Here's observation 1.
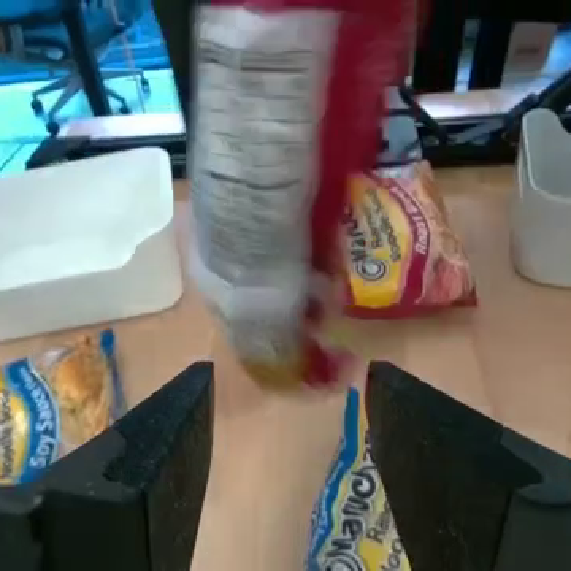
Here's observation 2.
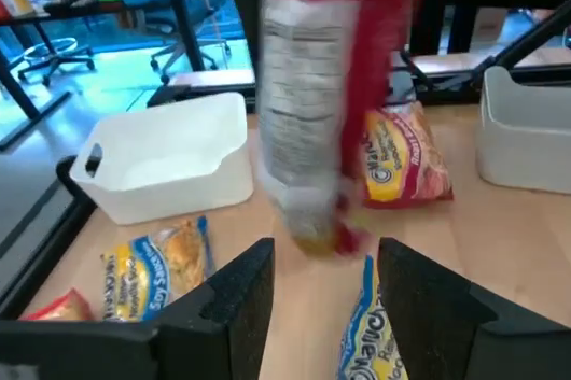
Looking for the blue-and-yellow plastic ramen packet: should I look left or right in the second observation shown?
Left.

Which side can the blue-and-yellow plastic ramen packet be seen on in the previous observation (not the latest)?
Left.

